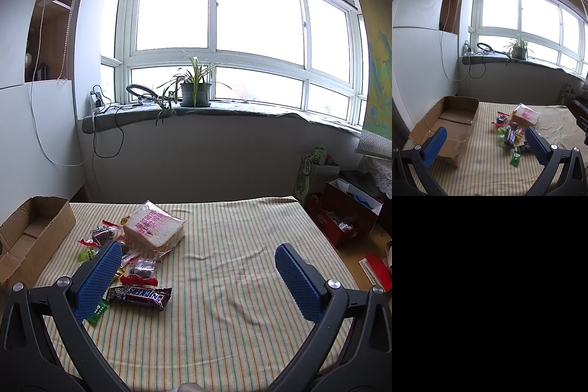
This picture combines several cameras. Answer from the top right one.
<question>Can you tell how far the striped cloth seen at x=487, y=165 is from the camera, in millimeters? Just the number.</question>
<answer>201</answer>
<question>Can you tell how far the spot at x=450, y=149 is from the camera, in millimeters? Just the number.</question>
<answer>226</answer>
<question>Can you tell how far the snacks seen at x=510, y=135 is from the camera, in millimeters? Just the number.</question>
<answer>270</answer>
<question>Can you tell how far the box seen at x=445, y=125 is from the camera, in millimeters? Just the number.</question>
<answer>313</answer>
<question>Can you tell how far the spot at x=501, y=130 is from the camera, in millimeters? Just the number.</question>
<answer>297</answer>
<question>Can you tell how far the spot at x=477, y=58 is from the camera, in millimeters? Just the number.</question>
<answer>728</answer>
